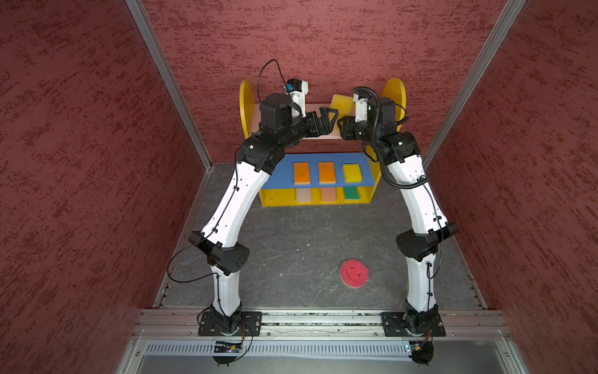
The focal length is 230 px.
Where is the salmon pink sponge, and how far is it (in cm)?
(328, 194), 105.9 cm
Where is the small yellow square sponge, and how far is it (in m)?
(351, 174), 0.971 m
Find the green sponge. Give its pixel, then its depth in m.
(351, 192), 1.079 m
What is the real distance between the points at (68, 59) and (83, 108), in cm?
11.1
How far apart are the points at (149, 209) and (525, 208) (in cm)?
123.8
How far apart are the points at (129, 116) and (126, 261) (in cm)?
45.6
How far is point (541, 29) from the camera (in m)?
0.65
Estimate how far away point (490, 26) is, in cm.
78.0
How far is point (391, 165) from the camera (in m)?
0.54
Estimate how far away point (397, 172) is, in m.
0.54
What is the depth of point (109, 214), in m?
0.64
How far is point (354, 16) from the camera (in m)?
0.74
